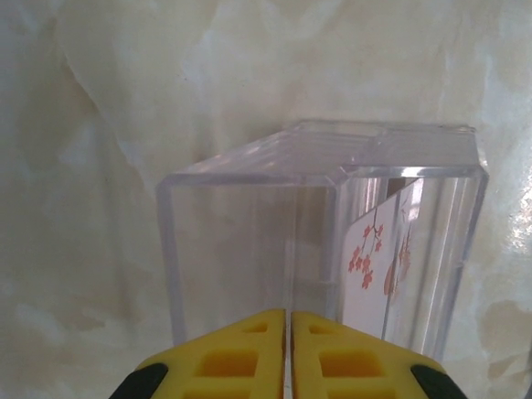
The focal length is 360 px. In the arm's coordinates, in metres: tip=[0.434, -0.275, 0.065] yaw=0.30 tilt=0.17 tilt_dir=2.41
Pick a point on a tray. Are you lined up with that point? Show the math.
Tray: pixel (229, 249)
Where the gripper would land: (299, 247)
Gap right in the image ≈ -0.028 m
Gap up in the image ≈ -0.002 m
Image right, in the arm's axes = (cos(yaw), sin(yaw)) = (cos(0.30), sin(0.30)) = (0.955, 0.296)
Image up, in the arm's axes = (-sin(yaw), cos(yaw)) = (-0.296, 0.955)
Move = gap right · image right + gap up · image up = -0.028 · (0.955, 0.296) + (-0.002) · (-0.296, 0.955) = (-0.026, -0.010) m
New position = tip + move = (0.434, -0.275) + (-0.026, -0.010) = (0.408, -0.285) m
Length of the move = √((-0.026)² + (-0.010)²) = 0.028 m
Lined up (within 0.02 m)? 0.028 ≥ 0.02, so no
